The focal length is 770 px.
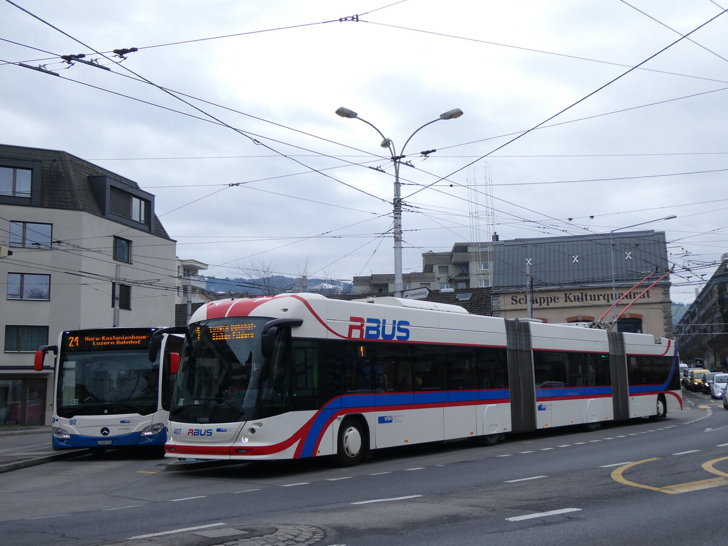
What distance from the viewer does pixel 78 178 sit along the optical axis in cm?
4147

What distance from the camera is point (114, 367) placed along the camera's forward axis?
17.0 m

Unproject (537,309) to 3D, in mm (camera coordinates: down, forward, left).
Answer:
(2223, 47281, -10702)

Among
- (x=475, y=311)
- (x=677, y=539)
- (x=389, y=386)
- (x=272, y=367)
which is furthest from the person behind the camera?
(x=475, y=311)

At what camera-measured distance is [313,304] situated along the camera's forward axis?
1383 cm

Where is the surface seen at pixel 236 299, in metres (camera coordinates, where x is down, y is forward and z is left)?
(0.49, 14.06, 2.33)

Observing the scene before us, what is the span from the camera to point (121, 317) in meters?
43.6

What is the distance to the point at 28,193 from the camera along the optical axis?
39.5 meters

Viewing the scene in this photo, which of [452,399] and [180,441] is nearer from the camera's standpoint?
[180,441]

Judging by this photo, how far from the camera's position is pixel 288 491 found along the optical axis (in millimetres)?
10812

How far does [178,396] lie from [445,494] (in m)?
5.51

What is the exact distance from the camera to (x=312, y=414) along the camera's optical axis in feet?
43.5

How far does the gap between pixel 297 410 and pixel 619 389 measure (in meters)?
14.8

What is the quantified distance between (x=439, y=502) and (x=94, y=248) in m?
35.2

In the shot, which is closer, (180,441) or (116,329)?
(180,441)

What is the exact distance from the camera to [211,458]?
12727 mm

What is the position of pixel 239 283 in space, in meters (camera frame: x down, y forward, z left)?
(0.46, 33.22, 5.37)

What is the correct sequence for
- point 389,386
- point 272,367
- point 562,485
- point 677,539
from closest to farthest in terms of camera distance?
point 677,539 < point 562,485 < point 272,367 < point 389,386

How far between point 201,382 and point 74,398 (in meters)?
5.08

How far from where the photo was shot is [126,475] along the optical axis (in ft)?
46.3

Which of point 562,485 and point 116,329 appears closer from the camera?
point 562,485

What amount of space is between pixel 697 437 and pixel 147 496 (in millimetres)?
13877

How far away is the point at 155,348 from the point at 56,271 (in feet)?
91.4
